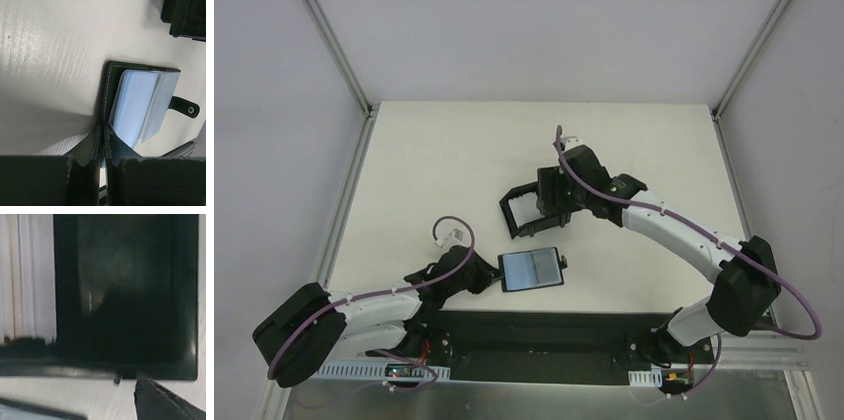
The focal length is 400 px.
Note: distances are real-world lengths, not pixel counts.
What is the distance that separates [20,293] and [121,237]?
6.7 cm

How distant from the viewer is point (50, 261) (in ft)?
0.762

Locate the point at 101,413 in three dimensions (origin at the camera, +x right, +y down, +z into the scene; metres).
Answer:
(-0.001, 0.072, 0.299)

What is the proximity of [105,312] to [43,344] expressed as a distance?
4.1 centimetres

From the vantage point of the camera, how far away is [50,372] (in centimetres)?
23.0

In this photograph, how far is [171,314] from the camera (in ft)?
0.726

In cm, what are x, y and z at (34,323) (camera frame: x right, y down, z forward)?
(-4.1, 0.4, 23.6)

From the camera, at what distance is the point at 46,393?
304 mm

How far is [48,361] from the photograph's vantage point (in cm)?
23.1

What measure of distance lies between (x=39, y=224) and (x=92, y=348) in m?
0.077

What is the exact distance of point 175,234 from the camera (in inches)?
8.52

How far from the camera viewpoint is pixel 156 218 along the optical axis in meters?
0.218

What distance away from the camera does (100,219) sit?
0.224m

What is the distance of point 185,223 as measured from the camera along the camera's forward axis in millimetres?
215

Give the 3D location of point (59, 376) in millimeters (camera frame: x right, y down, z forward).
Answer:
(-25, 34, 229)
